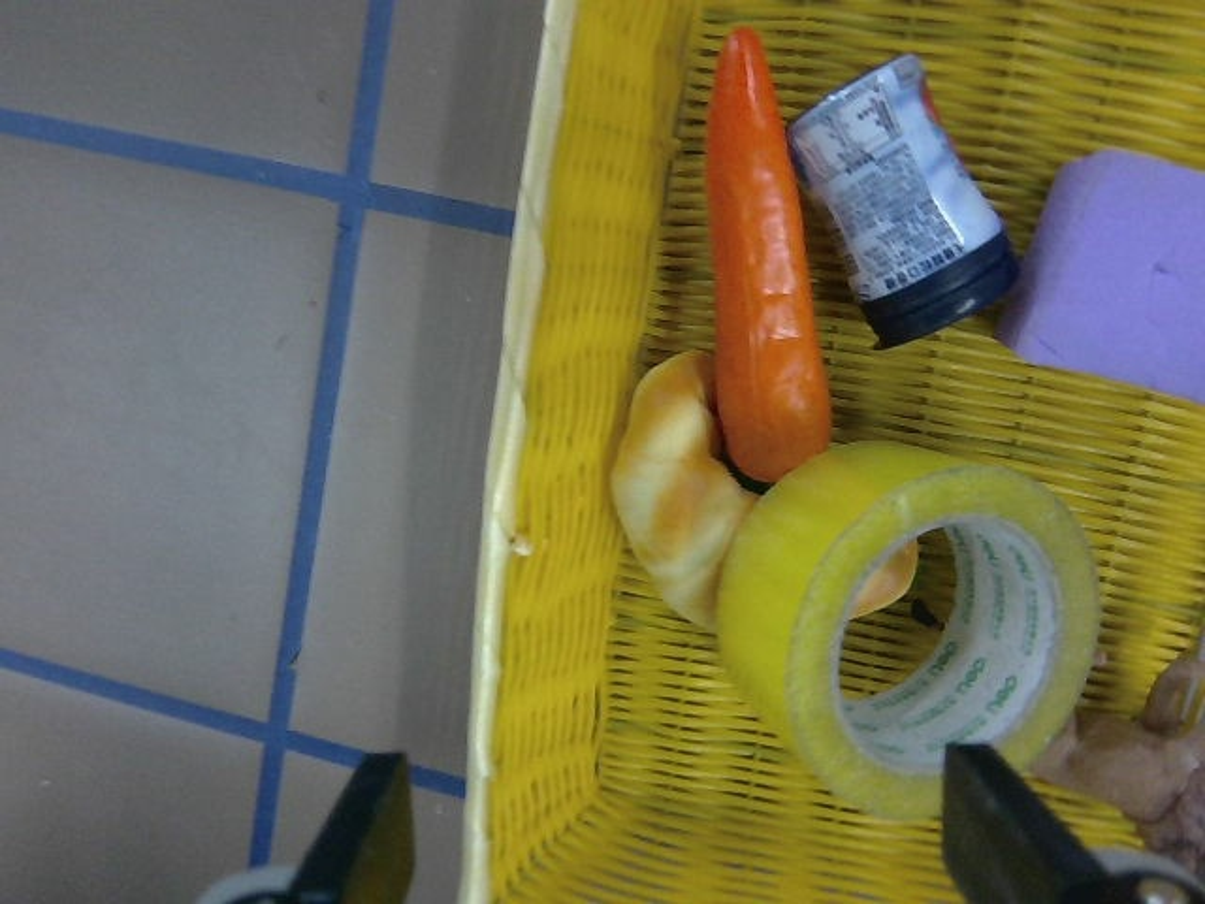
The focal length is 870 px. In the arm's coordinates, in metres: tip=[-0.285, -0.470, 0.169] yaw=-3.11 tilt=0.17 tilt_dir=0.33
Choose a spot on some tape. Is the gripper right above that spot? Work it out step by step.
Tape: pixel (1002, 677)
Going straight down, the gripper lands at: (711, 569)
Offset right in the image ~ 0.094 m
Offset up in the image ~ -0.034 m
Image right, in the arm's axes = (cos(yaw), sin(yaw)) = (cos(-3.11), sin(-3.11)) = (-1.000, -0.032)
Image up, in the arm's axes = (-sin(yaw), cos(yaw)) = (0.032, -1.000)
Move = offset right * image right + offset up * image up = 0.094 * (-1.000, -0.032) + (-0.034) * (0.032, -1.000) = (-0.095, 0.031) m
Target = tip + move = (-0.285, -0.470) + (-0.095, 0.031) = (-0.380, -0.439) m
Length of the move = sqrt((-0.095)**2 + 0.031**2) = 0.100 m
Lined up (within 0.02 m)? 0.100 >= 0.02, so no
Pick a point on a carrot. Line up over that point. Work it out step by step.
Carrot: pixel (772, 381)
Going straight down, the gripper lands at: (711, 569)
Offset right in the image ~ 0.019 m
Offset up in the image ~ 0.062 m
Image right, in the arm's axes = (cos(yaw), sin(yaw)) = (cos(-3.11), sin(-3.11)) = (-1.000, -0.032)
Image up, in the arm's axes = (-sin(yaw), cos(yaw)) = (0.032, -1.000)
Move = offset right * image right + offset up * image up = 0.019 * (-1.000, -0.032) + 0.062 * (0.032, -1.000) = (-0.017, -0.063) m
Target = tip + move = (-0.285, -0.470) + (-0.017, -0.063) = (-0.302, -0.533) m
Length of the move = sqrt((-0.017)**2 + (-0.063)**2) = 0.065 m
Lined up before moving (within 0.02 m)? 0.065 >= 0.02, so no
